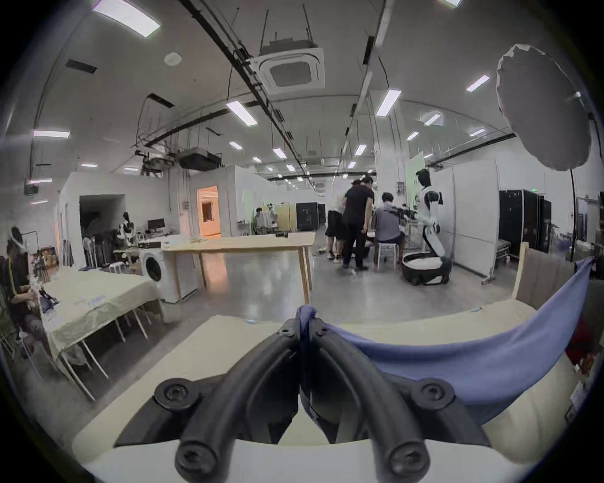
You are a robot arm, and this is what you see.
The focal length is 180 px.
Can you measure the spot at (275, 111) to the spot at (178, 205)? [cm] Round it. Say it as you would aloud.
five hundred thirty centimetres
Estimate, in the real 3D scene, the distance from the spot at (436, 242) to the spot at (185, 287). [cm] Round it. Say it as you would aloud.
three hundred forty-four centimetres
Where along the depth axis is the spot at (185, 287), counting from the camera? [cm] Round it. Say it as you would aloud.
two hundred three centimetres
which of the spot at (275, 111) and the spot at (386, 341) does the camera see from farther away
the spot at (275, 111)
How far is the spot at (436, 242) from where the picture was taken? [cm] Round it. Say it as you would aloud.
one hundred ninety-seven centimetres
